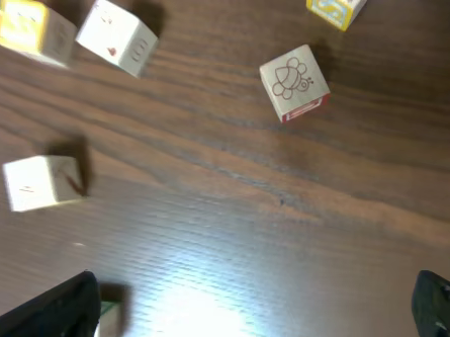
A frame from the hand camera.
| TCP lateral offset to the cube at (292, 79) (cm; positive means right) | 2.2 |
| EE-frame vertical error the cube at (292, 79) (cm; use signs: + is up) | 4.7 |
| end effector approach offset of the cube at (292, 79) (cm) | 11.5 |
